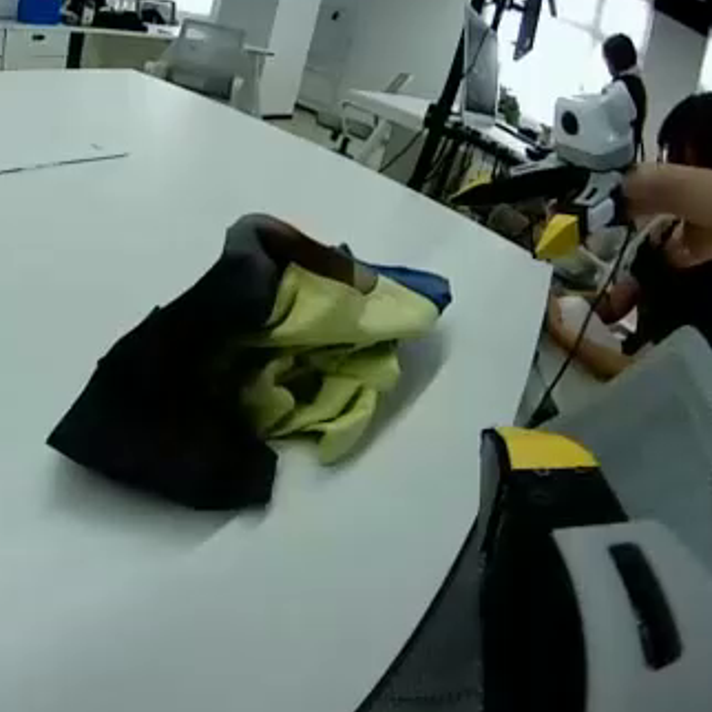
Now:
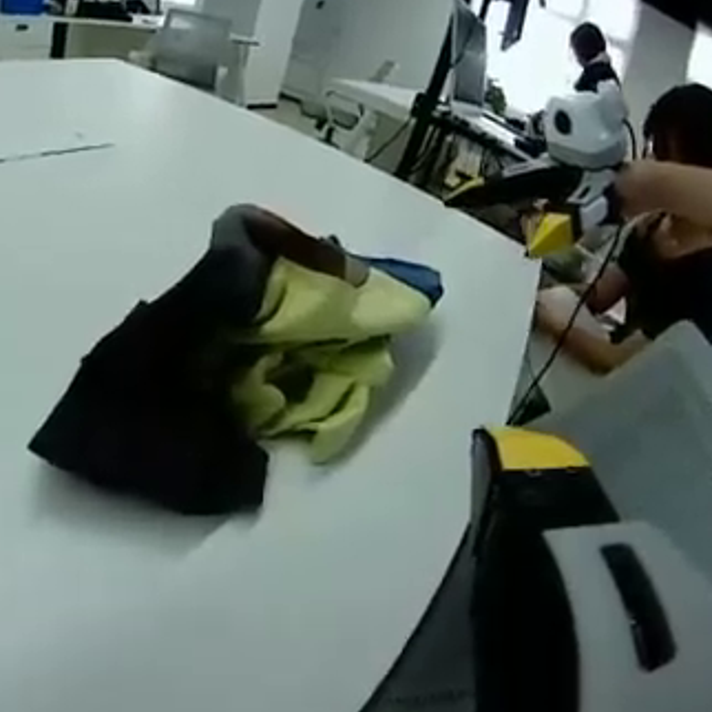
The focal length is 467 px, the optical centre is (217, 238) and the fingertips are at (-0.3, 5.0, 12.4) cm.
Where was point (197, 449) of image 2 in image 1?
[209, 448]
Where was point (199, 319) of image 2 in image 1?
[211, 323]
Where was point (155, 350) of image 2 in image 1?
[168, 352]
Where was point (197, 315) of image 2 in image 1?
[209, 319]
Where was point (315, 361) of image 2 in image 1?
[323, 365]
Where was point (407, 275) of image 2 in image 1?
[416, 282]
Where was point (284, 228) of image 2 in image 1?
[295, 237]
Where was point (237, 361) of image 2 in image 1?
[248, 364]
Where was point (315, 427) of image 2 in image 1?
[323, 428]
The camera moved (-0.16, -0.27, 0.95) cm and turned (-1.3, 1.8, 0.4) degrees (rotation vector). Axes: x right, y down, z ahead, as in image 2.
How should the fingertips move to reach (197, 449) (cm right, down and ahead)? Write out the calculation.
Match in image 1: (209, 448)
Lens distortion: too large to triangulate
Depth by eye ≈ 21.7 cm
Right of the camera ≈ -1.0 cm
Down from the camera ≈ 10.6 cm
Offset = (right, down, depth) − fingertips = (-1.0, 10.6, 21.7) − (-0.3, 5.0, 12.4) = (-0.7, 5.6, 9.3) cm
Between the fingers? no
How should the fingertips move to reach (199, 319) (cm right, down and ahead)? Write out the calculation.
Match in image 1: (211, 323)
Lens distortion: small
Without the rotation = (211, 323) rotated by (1.3, -1.8, -0.4) degrees = (197, 312)
Shift in y = 312 − 319 = -7 px, too small to triangulate
Depth by eye ≈ 22.4 cm
Right of the camera = (x − centre x) × depth / focal length = (199 − 217) × 22.4 / 467 = -0.9 cm
Down from the camera = (y − centre y) × depth / focal length = (319 − 238) × 22.4 / 467 = 3.9 cm
Offset = (right, down, depth) − fingertips = (-0.9, 3.9, 22.4) − (-0.3, 5.0, 12.4) = (-0.6, -1.1, 10.0) cm
Between the fingers? no
